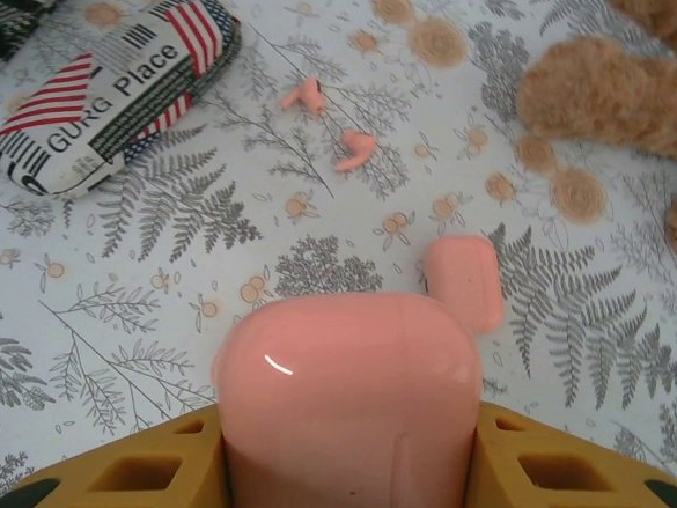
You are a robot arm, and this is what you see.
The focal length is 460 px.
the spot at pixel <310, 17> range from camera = 12.8 in.
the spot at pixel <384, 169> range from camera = 11.8 in.
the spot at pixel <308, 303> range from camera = 3.0 in.
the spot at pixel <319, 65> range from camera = 12.4 in.
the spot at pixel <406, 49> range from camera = 12.8 in.
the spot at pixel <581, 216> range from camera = 12.1 in.
